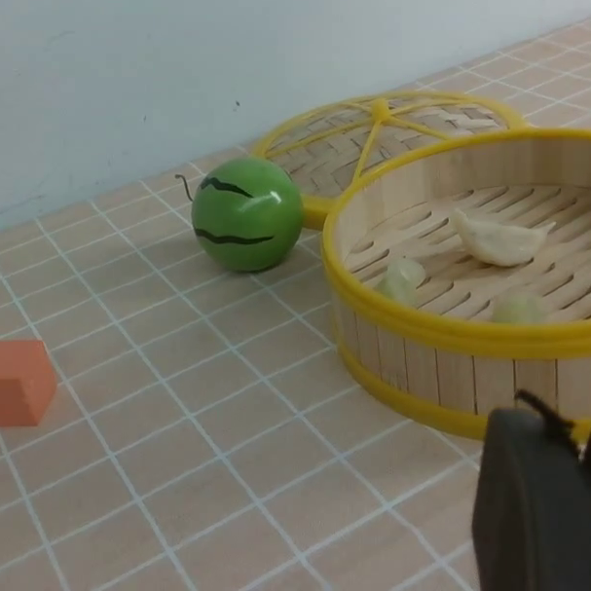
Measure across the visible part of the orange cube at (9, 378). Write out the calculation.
Real size ~ 5.0 cm
Edges: (8, 340), (12, 427)
Apparent size = sqrt((12 - 8)**2 + (427 - 340)**2) = 87 px
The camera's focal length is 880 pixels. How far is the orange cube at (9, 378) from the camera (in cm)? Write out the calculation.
Distance from the camera = focal length * real size / apparent size = 880 * 5.0 / 87 = 50.6 cm
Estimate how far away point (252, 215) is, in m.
0.566
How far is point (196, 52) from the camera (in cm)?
75.8
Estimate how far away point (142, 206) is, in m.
0.726
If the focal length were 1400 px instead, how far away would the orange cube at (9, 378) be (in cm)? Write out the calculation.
Distance from the camera = focal length * real size / apparent size = 1400 * 5.0 / 87 = 80.5 cm
